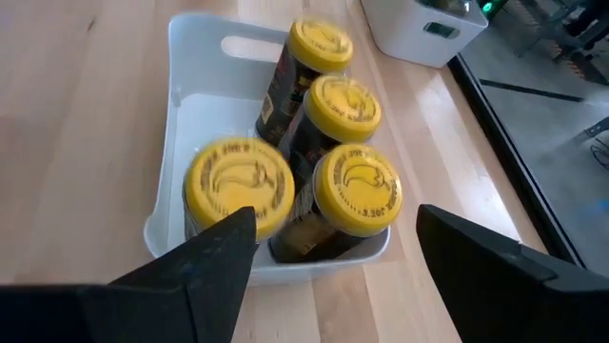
1. Vector, fingertips to the yellow lid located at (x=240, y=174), camera axes x right, y up, z backward, inches.
(-1.6, 0.7, -1.2)
